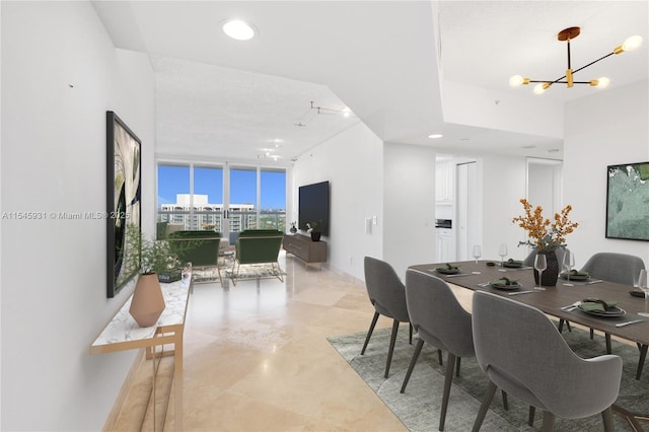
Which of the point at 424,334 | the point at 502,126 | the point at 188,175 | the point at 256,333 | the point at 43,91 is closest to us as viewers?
the point at 43,91

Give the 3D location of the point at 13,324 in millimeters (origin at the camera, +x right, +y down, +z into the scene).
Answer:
(-887, 308, 875)

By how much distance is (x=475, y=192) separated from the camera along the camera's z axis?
543cm

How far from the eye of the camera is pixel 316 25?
1693 millimetres

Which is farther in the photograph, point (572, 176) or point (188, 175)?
point (188, 175)

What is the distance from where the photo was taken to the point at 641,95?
11.1 feet

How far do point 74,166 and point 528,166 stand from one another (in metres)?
6.82

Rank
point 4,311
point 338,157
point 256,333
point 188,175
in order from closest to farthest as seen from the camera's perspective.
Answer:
point 4,311, point 256,333, point 338,157, point 188,175

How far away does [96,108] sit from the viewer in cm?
154

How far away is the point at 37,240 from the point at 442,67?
3234mm

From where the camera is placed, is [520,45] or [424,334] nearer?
[424,334]

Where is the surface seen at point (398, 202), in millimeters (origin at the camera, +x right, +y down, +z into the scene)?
(1127, -210, 4699)

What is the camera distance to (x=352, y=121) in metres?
5.15

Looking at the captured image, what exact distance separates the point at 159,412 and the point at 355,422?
1.21 meters

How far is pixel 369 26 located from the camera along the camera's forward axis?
5.61 feet

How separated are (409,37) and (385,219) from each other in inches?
120

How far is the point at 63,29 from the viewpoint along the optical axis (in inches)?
47.1

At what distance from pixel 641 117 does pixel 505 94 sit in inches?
54.5

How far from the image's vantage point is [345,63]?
2.17 meters

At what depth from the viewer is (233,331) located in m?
3.18

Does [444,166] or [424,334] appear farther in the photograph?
[444,166]

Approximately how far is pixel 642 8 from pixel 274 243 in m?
4.91

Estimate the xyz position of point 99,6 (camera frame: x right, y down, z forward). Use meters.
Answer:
(-1.10, -1.02, 1.50)
